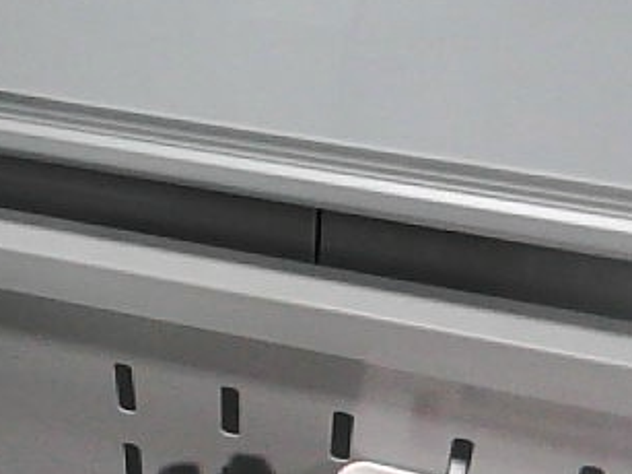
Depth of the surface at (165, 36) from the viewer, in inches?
10.4 inches.

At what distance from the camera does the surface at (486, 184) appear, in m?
Around 0.270 meters.

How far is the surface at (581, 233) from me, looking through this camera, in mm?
Maybe 267 millimeters.

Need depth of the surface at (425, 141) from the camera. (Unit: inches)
That's 10.5 inches.

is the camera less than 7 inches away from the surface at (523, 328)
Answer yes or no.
no

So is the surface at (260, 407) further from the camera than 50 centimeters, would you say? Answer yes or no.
no

